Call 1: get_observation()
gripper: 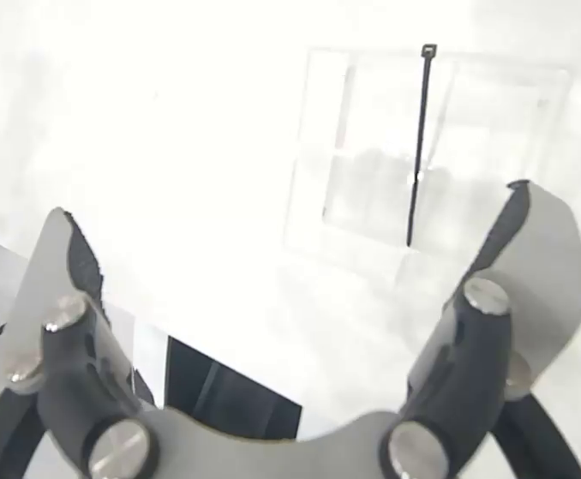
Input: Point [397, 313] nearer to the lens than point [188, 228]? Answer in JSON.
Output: {"value": true}
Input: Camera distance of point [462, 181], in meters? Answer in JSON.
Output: {"value_m": 0.172}
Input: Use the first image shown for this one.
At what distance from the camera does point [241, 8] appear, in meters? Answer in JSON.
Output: {"value_m": 0.201}
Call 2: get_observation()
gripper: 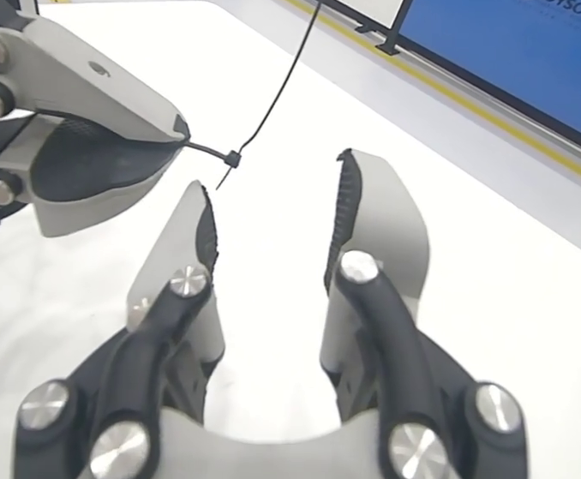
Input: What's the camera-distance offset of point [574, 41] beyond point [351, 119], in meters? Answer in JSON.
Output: {"value_m": 1.189}
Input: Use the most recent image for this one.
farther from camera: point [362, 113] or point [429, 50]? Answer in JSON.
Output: {"value": "point [429, 50]"}
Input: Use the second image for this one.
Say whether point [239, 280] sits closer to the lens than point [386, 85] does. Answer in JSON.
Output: {"value": true}
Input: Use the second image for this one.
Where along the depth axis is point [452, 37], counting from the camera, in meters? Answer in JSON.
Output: {"value_m": 2.014}
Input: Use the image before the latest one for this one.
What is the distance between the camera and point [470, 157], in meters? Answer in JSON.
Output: {"value_m": 0.167}
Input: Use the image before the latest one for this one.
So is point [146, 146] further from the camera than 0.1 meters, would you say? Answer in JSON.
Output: {"value": true}
